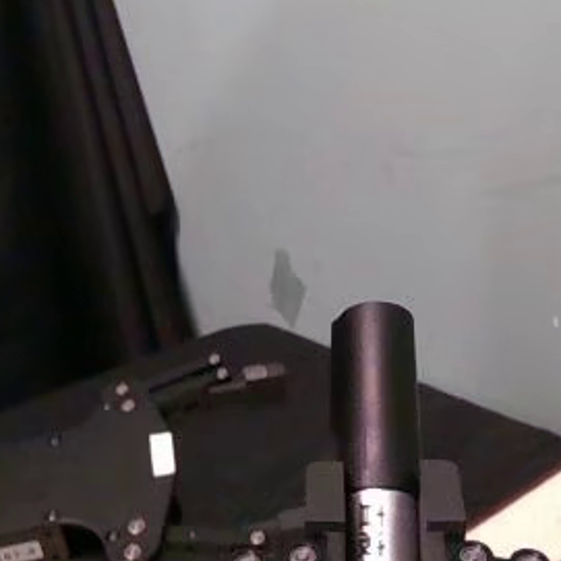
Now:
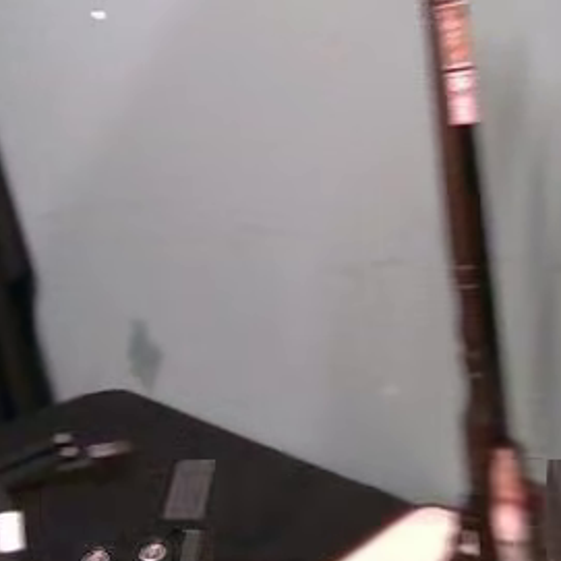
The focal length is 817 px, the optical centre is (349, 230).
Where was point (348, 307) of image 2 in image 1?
[509, 231]
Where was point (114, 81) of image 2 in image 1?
[252, 1]
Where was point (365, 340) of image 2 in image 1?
[528, 267]
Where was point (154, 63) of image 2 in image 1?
out of view
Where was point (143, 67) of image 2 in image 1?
out of view
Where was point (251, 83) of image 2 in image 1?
out of view
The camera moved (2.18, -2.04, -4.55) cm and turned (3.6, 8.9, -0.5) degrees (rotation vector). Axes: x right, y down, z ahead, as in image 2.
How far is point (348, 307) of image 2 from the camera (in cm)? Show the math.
Match in image 1: (509, 231)
Lens distortion: small
Corrected for the turn = (509, 231) rotated by (-3.6, -8.9, 0.5) degrees = (380, 283)
Disparity in x = 380 - 348 = 32 px
Pixels from centre = 380 - 349 = 31 px
Depth = (focal length * move right - pixels from centre * move ahead) / disparity = (817 * 2.18 - 31 * (-4.55)) / 32 = (1781.06 - (-141.05)) / 32 = 1922.11 / 32 = 60.1 cm
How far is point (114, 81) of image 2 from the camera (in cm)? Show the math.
Match in image 1: (252, 1)
Lens distortion: small
Corrected for the turn = (252, 1) rotated by (-3.6, -8.9, 0.5) degrees = (124, 48)
Disparity in y = 48 - 81 = -33 px
Pixels from centre = 48 - 230 = -182 px
Depth = (focal length * move down - pixels from centre * move ahead) / disparity = (817 * (-2.04) - (-182) * (-4.55)) / (-33) = (-1666.68 - 828.1) / (-33) = -2494.78 / (-33) = 75.6 cm
